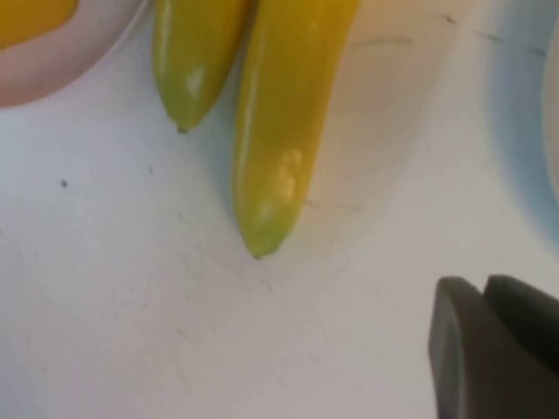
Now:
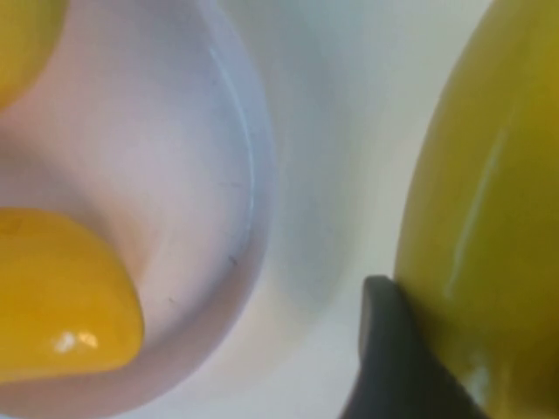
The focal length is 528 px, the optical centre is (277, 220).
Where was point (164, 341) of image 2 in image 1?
[114, 38]
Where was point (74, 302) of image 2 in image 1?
out of view
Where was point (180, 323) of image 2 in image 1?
[126, 18]
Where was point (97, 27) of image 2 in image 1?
out of view
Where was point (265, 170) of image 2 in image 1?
out of view
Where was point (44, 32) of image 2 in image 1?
out of view
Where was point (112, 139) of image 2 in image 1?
out of view
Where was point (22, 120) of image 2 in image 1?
out of view
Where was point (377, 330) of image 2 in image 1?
on the gripper
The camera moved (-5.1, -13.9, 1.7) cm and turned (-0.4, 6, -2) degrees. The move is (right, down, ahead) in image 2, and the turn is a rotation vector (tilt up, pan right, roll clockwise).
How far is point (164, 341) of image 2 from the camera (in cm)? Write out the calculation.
In image 1: (114, 38)
Lens distortion: small
Without the rotation = (114, 38) rotated by (0.4, -6, 2) degrees = (58, 20)
Parallax in y = 20 - 341 = -321 px
Pixels from centre = 20 - 220 = -200 px
Depth = (focal length * move down - pixels from centre * move ahead) / parallax = (528 * (-13.9) - (-200) * 1.7) / (-321) = (-7339.2 - (-340)) / (-321) = -6999.2 / (-321) = 21.8 cm
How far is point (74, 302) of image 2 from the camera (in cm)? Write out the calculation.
In image 1: out of view, so can't triangulate
Depth by eye ≈ 17.6 cm
